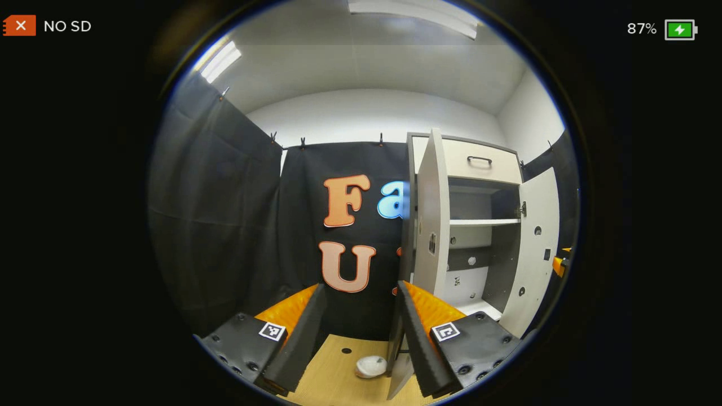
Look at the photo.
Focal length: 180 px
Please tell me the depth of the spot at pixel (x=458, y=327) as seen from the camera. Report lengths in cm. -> 5.2 centimeters
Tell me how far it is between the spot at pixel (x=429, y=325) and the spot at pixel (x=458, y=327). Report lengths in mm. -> 17 millimeters
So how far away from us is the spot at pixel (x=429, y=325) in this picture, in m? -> 0.065 meters
